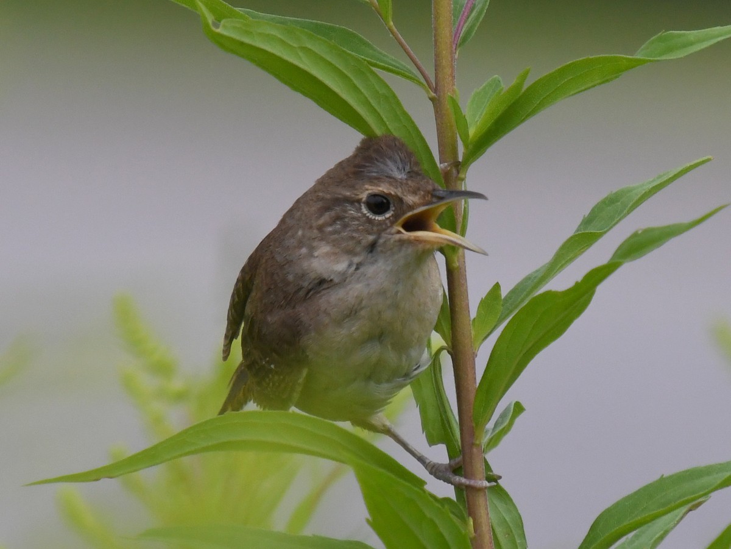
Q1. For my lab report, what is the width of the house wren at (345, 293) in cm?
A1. 4.2 cm

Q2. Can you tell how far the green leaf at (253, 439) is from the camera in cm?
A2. 23.0 cm

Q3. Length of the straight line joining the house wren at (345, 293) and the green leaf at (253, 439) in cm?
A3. 7.9 cm

